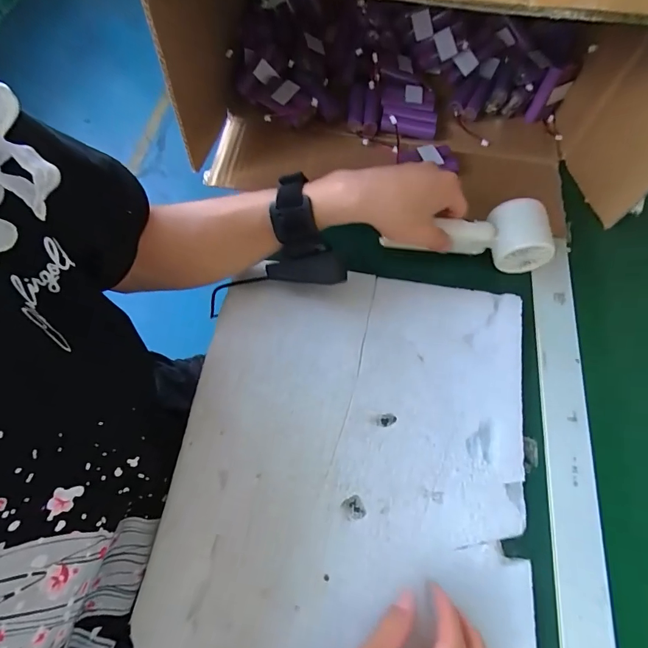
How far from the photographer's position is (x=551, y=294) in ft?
1.34

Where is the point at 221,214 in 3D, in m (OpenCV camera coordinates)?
(-0.087, -0.092, 0.335)

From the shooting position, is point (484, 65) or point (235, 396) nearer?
point (235, 396)

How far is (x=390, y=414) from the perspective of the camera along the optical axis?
344mm

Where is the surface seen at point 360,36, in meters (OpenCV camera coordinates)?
(0.043, -0.345, 0.476)

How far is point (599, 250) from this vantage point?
1225 mm

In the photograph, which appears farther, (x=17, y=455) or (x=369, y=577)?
(x=369, y=577)

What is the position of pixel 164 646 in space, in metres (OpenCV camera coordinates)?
(-0.107, 0.216, 0.266)

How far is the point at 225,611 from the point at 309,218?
0.29 m

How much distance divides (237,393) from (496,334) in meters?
0.24

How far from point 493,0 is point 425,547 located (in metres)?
0.38

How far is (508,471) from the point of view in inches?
12.90

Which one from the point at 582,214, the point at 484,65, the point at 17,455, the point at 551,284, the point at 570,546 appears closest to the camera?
the point at 17,455

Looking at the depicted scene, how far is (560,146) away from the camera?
47.3 centimetres

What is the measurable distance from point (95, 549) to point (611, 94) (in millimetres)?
598

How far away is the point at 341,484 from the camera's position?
31.9 centimetres

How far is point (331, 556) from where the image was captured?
30.0 cm

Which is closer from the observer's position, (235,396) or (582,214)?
(235,396)

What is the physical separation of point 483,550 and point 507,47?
1.788ft

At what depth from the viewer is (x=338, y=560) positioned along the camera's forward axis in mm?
299

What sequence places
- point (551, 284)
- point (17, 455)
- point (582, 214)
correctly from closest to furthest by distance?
point (17, 455)
point (551, 284)
point (582, 214)

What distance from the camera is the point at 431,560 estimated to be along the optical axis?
29.6 cm

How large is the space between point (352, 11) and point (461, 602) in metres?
0.59
